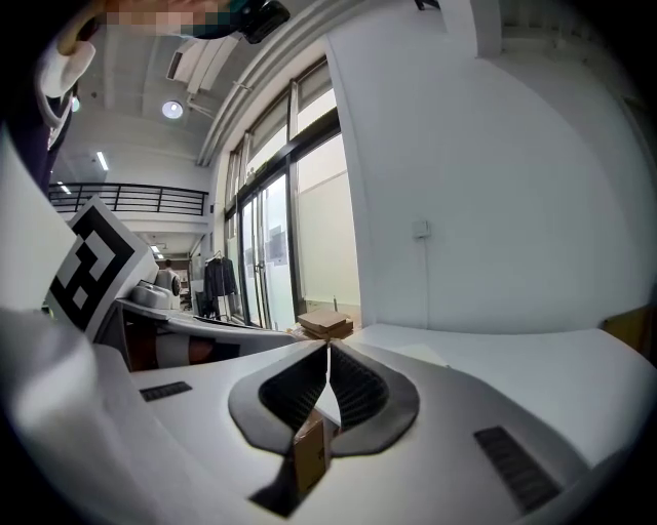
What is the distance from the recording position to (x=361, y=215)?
0.882 m

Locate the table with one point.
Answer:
(493,354)

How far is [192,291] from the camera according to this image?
127.74 inches

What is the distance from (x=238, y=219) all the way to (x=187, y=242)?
8.489 feet

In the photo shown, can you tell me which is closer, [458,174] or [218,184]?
[458,174]

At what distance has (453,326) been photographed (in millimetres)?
595

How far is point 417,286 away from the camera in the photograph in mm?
716

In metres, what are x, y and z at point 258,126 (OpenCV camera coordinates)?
(-1.617, -3.198, 2.712)

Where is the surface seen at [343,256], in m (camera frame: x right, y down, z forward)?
(0.138, -0.063, 1.366)

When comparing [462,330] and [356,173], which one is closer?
[462,330]

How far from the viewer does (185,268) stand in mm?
3489

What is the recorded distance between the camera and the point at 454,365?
353 millimetres

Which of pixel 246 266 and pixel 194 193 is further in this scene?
pixel 194 193

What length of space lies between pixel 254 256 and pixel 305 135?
185.5cm

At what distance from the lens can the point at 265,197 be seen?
2.213m

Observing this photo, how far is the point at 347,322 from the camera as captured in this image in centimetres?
87.4

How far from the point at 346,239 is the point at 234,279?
7.916 feet

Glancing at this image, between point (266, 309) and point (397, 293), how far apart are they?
6.537 feet
